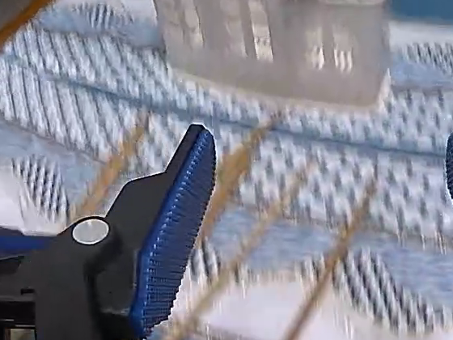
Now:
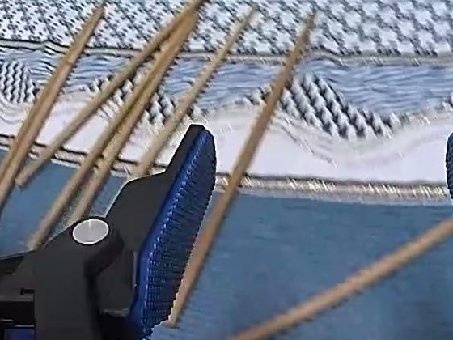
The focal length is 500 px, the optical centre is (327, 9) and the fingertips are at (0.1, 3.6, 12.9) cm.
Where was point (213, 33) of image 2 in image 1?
[266, 182]
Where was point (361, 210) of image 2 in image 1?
out of view
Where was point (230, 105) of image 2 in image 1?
[279, 271]
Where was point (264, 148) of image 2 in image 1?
[311, 327]
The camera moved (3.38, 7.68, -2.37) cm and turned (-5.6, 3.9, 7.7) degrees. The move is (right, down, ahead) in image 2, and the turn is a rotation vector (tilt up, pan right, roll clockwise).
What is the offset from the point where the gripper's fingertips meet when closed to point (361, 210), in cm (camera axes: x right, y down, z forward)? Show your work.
Match in image 1: out of view, so can't triangulate
Estimated depth ~ 24.5 cm
Right of the camera ~ 1.8 cm
Down from the camera ~ 10.4 cm
From the fingertips = (right, down, depth) - fingertips = (1.8, 10.4, 24.5) - (0.1, 3.6, 12.9) = (1.7, 6.8, 11.6) cm
If I closed now, would that point be between the fingertips? no
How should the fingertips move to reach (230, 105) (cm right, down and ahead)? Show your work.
Match in image 1: (279, 271)
Lens distortion: too large to triangulate
Estimated depth ~ 31.1 cm
Right of the camera ~ -6.2 cm
Down from the camera ~ 6.1 cm
From the fingertips = (right, down, depth) - fingertips = (-6.2, 6.1, 31.1) - (0.1, 3.6, 12.9) = (-6.3, 2.5, 18.2) cm
If I closed now, would that point be between the fingertips? no
